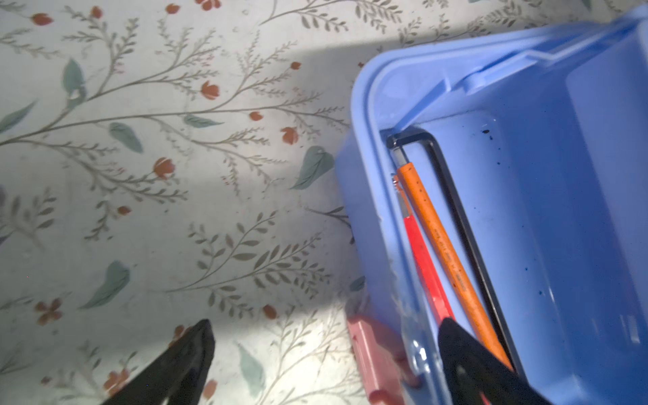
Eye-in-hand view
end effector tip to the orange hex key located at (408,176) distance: 107 mm.
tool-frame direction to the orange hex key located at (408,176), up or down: Up.
